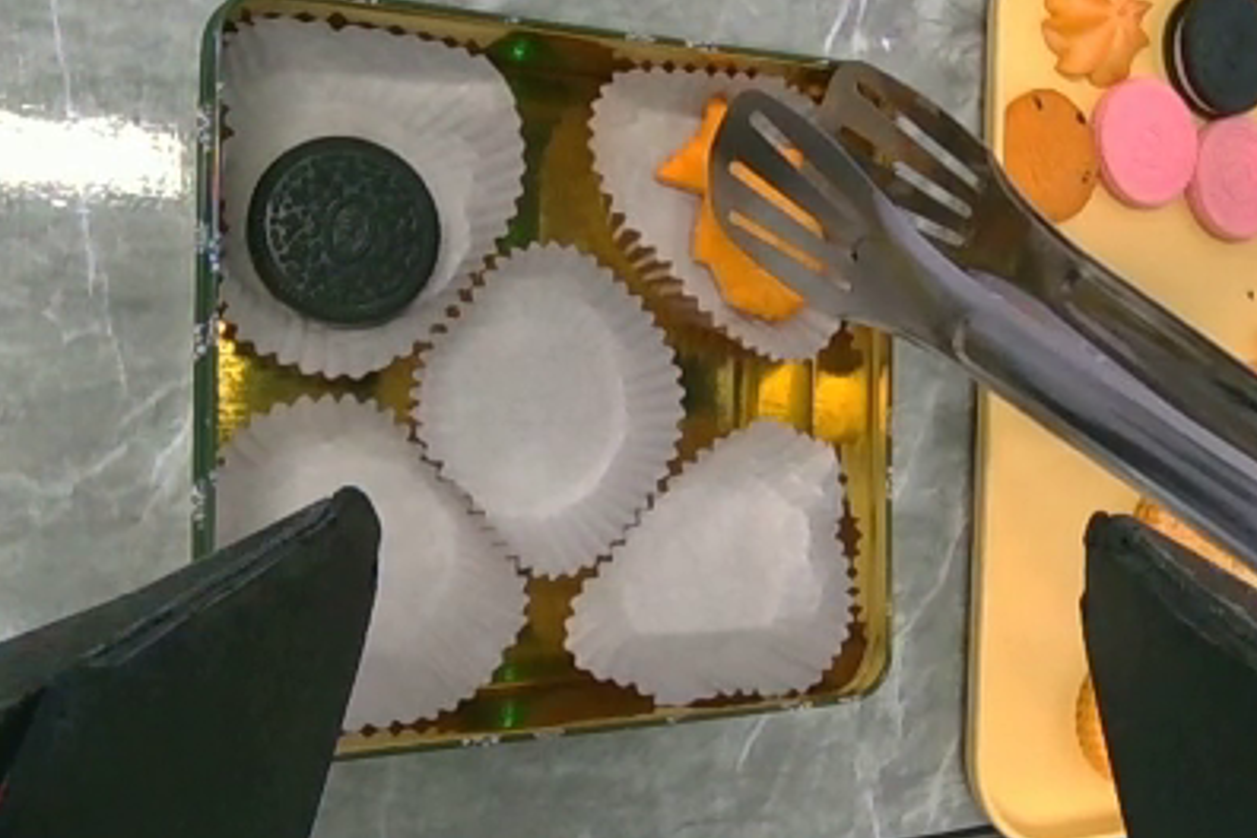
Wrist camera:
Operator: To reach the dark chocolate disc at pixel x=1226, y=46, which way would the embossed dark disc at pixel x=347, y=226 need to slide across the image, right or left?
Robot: right
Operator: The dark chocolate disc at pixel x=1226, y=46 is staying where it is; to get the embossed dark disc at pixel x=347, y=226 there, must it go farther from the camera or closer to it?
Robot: farther
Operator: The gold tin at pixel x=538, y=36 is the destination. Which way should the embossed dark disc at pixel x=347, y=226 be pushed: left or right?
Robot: right
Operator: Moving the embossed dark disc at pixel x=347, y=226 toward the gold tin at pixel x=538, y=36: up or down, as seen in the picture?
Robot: up
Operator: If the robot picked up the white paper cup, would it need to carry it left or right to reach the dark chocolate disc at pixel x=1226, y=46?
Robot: right
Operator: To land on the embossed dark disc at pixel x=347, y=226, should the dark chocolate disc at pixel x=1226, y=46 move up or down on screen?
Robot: down
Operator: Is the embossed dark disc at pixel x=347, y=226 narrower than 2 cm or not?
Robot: No.
